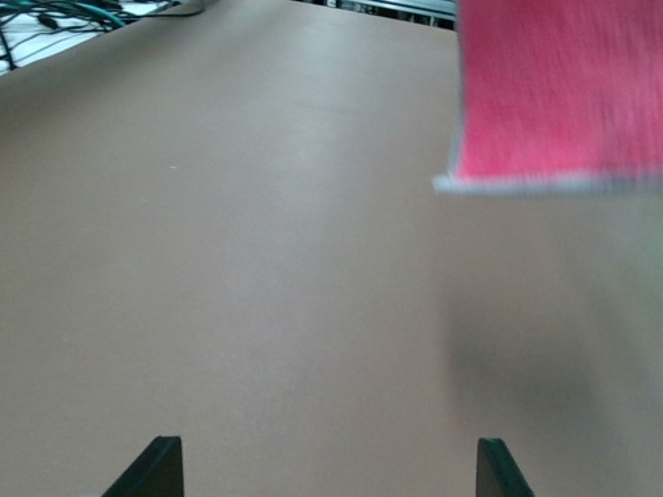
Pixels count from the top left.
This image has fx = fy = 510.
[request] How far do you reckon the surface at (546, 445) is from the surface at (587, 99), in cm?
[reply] ~20.2 cm
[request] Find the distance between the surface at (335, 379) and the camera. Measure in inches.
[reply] I'd say 12.2 in.
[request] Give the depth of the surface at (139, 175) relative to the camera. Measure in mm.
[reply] 492 mm or so.
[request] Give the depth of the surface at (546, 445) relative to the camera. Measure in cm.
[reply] Looks like 28.5 cm.
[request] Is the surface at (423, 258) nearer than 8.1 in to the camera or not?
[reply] Nope
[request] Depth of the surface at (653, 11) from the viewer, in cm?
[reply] About 16.4 cm from the camera.
